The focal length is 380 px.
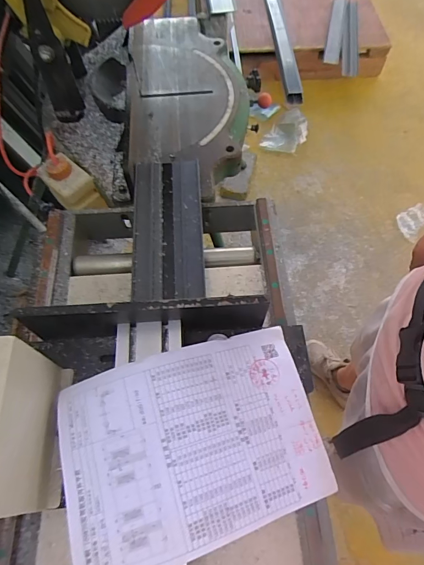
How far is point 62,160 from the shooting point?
68.1cm

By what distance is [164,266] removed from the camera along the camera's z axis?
1.876 feet

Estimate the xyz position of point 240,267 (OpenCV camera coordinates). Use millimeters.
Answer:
(46, -24, 611)

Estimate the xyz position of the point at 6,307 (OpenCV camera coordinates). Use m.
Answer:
(-0.718, 0.088, 1.337)

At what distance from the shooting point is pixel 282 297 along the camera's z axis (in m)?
0.58

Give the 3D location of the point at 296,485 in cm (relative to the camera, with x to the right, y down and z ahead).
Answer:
(9.9, 23.7, 43.2)

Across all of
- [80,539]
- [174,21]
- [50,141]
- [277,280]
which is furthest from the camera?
[174,21]

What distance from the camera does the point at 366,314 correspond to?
1401 mm

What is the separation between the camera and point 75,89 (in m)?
0.71

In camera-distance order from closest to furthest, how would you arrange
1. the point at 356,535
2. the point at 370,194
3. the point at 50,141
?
the point at 50,141
the point at 356,535
the point at 370,194

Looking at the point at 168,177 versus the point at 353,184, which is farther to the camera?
the point at 353,184

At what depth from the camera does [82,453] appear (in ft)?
1.33

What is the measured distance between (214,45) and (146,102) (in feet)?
0.79

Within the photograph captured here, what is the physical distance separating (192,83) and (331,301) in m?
0.95

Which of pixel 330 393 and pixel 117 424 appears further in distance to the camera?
pixel 330 393

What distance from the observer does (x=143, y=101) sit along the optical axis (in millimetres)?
781

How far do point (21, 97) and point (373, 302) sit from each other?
53.62 inches

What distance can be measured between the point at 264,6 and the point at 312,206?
1.23 m

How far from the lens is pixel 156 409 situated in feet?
1.39

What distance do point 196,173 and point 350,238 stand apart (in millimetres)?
1089

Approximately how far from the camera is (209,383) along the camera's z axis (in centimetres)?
45.2

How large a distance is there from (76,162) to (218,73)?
377 mm
